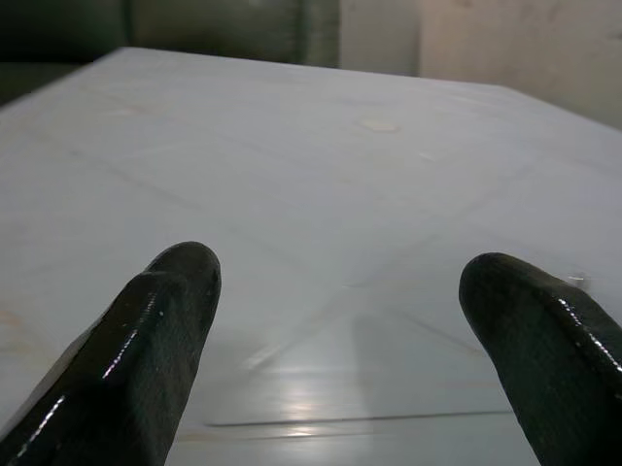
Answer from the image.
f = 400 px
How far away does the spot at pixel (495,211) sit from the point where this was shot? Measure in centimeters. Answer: 29.1 cm, roughly.
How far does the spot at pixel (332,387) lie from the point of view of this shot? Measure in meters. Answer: It's about 0.148 m away.
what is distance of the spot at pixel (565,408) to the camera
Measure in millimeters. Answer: I'd say 66 mm.
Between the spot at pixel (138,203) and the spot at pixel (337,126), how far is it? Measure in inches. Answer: About 9.7 in, straight-line.
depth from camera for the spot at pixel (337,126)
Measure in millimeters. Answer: Depth: 430 mm.
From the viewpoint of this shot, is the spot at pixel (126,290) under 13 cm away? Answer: Yes
